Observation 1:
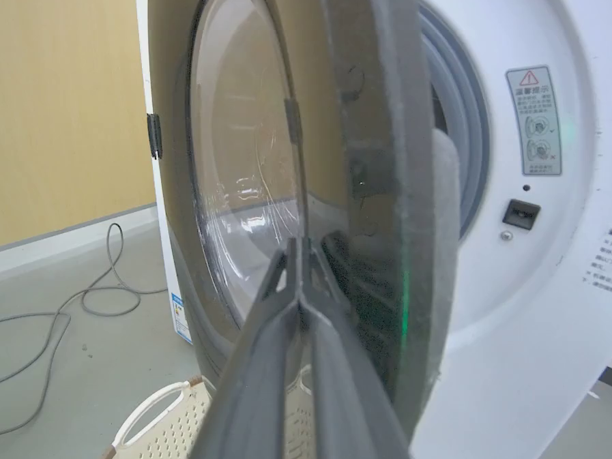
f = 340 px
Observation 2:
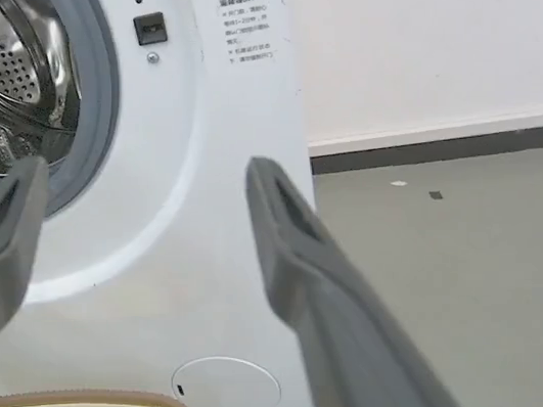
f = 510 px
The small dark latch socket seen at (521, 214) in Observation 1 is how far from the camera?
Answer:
Around 28.1 centimetres
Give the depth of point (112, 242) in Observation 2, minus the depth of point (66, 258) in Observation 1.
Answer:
-53.6 centimetres
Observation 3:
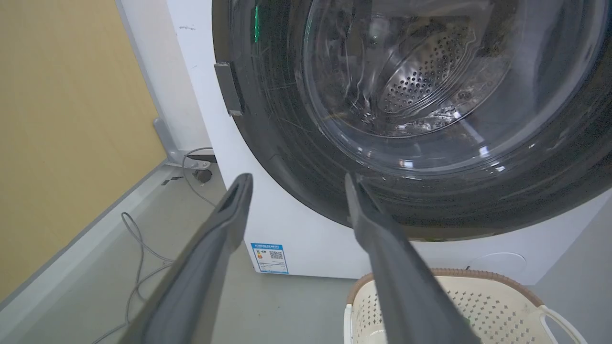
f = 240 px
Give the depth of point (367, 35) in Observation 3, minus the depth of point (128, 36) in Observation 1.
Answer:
-63.8 centimetres
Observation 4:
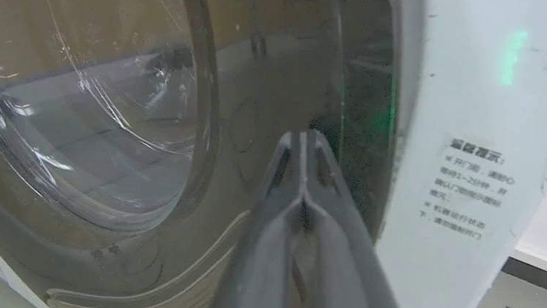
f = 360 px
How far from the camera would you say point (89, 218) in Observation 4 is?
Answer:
Around 29.8 centimetres
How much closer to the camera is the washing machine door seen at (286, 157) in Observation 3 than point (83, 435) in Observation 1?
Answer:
21.2 centimetres
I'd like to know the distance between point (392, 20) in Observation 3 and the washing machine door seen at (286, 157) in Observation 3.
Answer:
Around 21.9 centimetres
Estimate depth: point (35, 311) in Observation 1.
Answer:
Around 77.8 centimetres
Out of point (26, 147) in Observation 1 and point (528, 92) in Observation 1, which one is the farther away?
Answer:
Point (26, 147) in Observation 1
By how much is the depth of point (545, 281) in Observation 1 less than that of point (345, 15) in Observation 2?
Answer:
54.4 centimetres
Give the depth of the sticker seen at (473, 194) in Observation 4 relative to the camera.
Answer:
Around 15.6 centimetres
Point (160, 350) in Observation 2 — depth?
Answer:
Around 51.8 centimetres
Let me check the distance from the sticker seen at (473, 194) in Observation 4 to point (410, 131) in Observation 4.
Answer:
Around 4.1 centimetres
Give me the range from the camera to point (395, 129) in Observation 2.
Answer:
Around 94.4 centimetres
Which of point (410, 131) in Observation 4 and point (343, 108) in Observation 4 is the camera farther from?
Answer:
Point (410, 131) in Observation 4
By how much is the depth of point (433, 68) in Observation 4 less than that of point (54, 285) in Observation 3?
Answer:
46.3 centimetres
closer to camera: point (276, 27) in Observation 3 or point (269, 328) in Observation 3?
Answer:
Point (276, 27) in Observation 3
